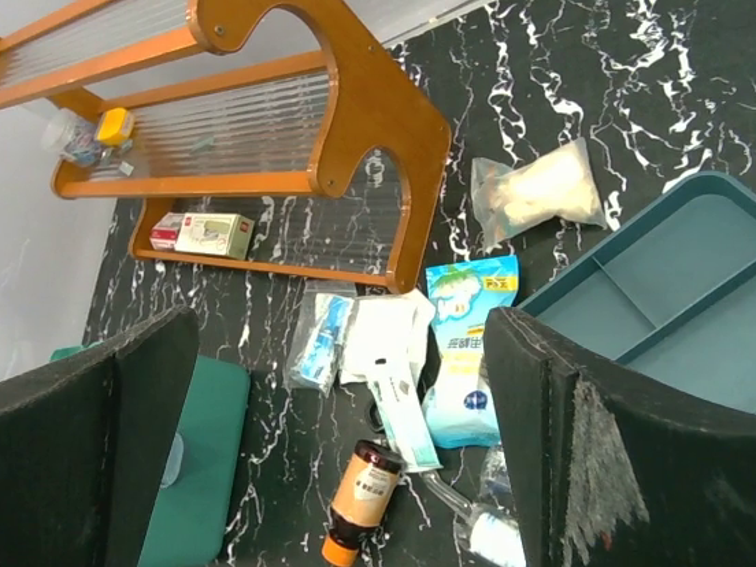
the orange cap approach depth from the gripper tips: 0.3 inches.
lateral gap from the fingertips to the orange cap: Left by 0.7 inches.
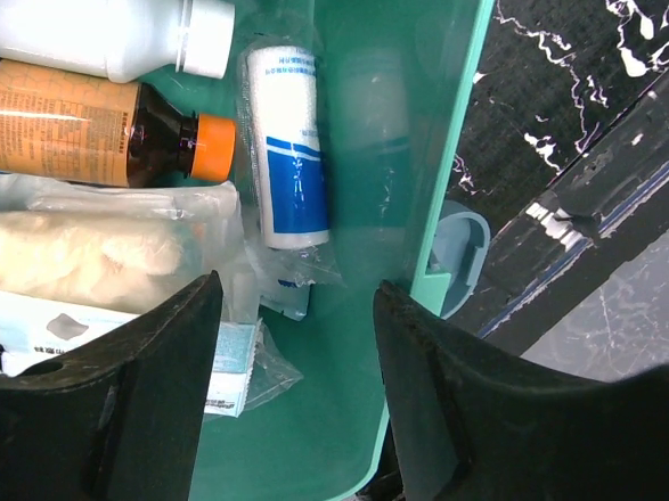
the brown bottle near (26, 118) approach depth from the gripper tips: 2.0 inches.
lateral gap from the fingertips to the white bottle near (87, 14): Left by 2.7 inches.
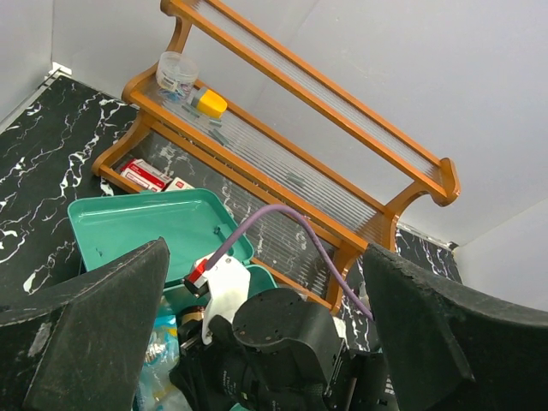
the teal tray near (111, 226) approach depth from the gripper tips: 7.5 inches.
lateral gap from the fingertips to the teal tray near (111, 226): Left by 8.3 inches.
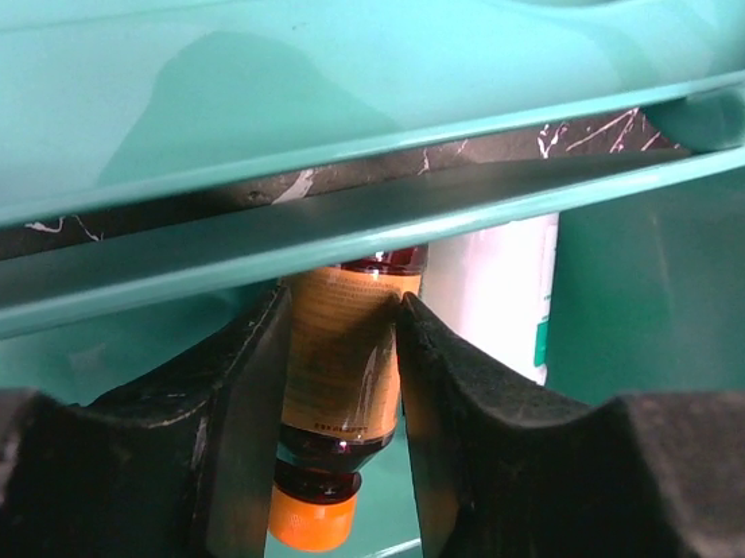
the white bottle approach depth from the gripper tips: 0.4 inches.
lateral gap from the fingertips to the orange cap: Left by 0.4 inches.
